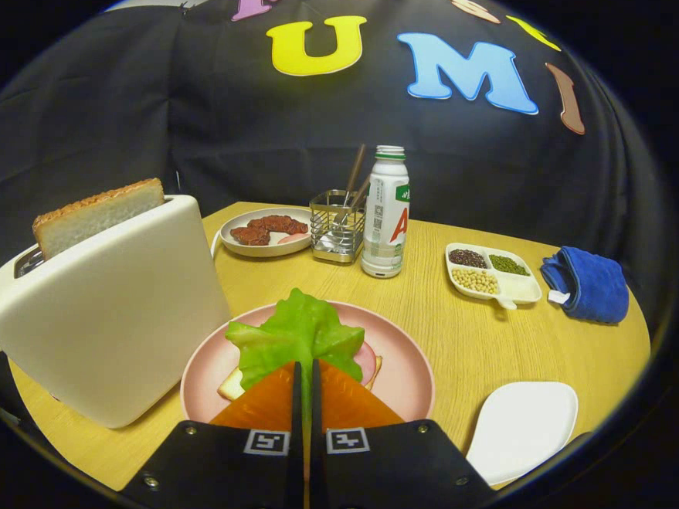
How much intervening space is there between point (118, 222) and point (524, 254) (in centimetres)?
63.7

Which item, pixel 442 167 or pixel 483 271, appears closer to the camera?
pixel 483 271

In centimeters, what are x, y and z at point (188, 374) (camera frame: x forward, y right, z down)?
(15.3, -11.7, 11.0)

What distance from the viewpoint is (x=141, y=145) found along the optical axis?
0.598 meters

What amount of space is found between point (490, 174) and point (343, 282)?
517mm

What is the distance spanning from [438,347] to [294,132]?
683mm

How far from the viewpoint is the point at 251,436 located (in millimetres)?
57

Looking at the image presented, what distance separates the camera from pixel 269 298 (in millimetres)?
327

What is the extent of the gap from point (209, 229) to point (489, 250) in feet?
1.997

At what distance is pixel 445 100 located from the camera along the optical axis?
1.583 ft

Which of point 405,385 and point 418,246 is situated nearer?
point 405,385

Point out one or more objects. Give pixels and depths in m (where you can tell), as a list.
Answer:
- round wooden table [471,339]: 0.252 m
- green lettuce leaf [296,332]
- white bottle [386,215]: 0.321 m
- pink plate [406,362]: 0.203 m
- blue cloth [588,283]
- white toaster [116,316]: 0.116 m

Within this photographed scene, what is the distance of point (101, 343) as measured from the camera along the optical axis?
0.103 meters

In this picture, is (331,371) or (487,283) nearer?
(331,371)

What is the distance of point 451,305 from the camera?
312mm

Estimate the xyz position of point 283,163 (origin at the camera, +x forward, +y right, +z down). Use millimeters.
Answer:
(689, -157, -310)

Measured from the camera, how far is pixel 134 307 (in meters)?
0.131

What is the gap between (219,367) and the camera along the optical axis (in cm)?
18.3
